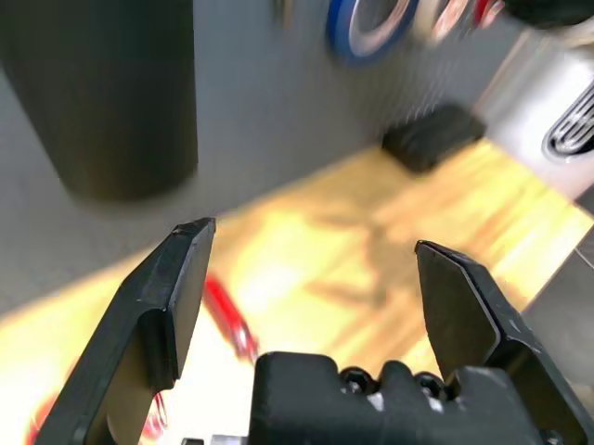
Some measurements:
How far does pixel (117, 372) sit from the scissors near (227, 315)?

My estimate is 29.1 cm.

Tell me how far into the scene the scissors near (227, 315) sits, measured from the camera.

About 35.1 cm.

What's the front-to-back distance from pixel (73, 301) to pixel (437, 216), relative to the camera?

About 13.3 cm.

